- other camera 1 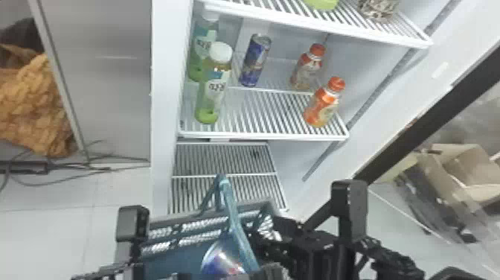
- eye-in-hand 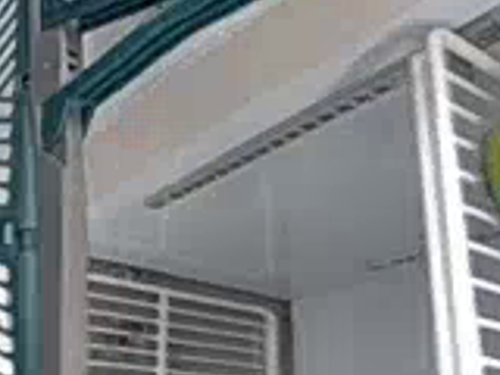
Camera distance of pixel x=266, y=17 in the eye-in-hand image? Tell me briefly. Around 15.9 in.
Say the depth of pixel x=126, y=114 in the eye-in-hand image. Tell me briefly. 20.4 in.
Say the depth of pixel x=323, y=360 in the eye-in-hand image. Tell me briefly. Approximately 31.8 in.
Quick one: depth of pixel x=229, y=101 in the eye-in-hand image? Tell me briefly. Depth: 16.9 in.
